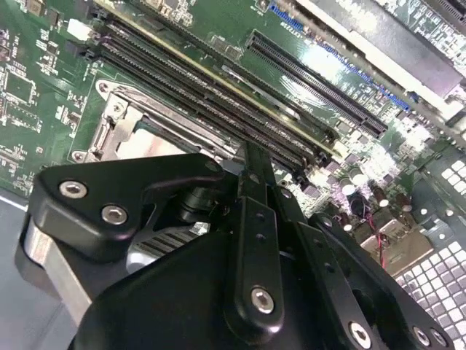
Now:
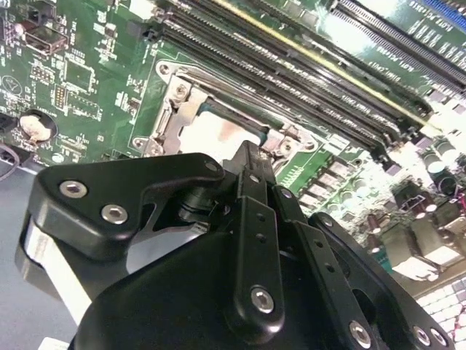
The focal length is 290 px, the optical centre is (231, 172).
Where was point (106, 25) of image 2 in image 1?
[49, 43]
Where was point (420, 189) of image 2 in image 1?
[339, 210]
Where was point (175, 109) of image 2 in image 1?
[113, 125]
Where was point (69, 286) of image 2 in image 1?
on the gripper
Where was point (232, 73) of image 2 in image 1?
[166, 95]
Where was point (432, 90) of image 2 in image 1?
[340, 121]
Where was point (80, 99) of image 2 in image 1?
[20, 110]
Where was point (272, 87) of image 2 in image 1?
[203, 110]
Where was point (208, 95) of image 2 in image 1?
[143, 114]
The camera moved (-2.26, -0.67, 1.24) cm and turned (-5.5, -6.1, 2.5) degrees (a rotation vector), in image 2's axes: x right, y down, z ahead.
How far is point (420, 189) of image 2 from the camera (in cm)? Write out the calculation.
Match in image 1: (339, 210)
Lens distortion: small
Without the rotation = (339, 210) rotated by (5.5, 6.1, -2.5) degrees = (376, 177)
Shift in x = 376 − 420 = -44 px
Pixels from centre = 376 − 231 = 145 px
Depth = (focal length × move right − pixels from centre × move ahead) ÷ shift = (290 × (-2.26) − 145 × 1.24) ÷ (-44) = (-655.4 − 179.8) ÷ (-44) = -835.2 ÷ (-44) = 19.0 cm
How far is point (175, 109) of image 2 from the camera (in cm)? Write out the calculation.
Match in image 1: (113, 125)
Lens distortion: small
Without the rotation = (113, 125) rotated by (5.5, 6.1, -2.5) degrees = (143, 103)
Shift in x = 143 − 175 = -32 px
Pixels from centre = 143 − 231 = -88 px
Depth = (focal length × move right − pixels from centre × move ahead) ÷ shift = (290 × (-2.26) − (-88) × 1.24) ÷ (-32) = (-655.4 − (-109.12)) ÷ (-32) = -546.28 ÷ (-32) = 17.1 cm
